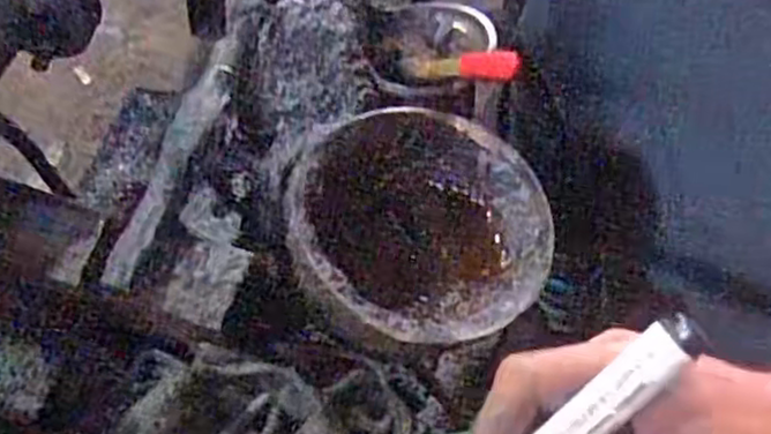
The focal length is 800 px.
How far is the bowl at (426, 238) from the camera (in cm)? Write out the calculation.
Edges: (287, 224), (554, 224)
Real span parallel to the image plane ~ 13.1 cm
Apparent span = 554 - 287 = 267 px
Depth = focal length * real span / apparent span = 800 * 13.1 / 267 = 39.3 cm
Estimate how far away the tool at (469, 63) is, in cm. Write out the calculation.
Edges: (403, 64), (521, 64)
Real span parallel to the image plane ~ 5.4 cm
Apparent span = 521 - 403 = 118 px
Depth = focal length * real span / apparent span = 800 * 5.4 / 118 = 36.6 cm
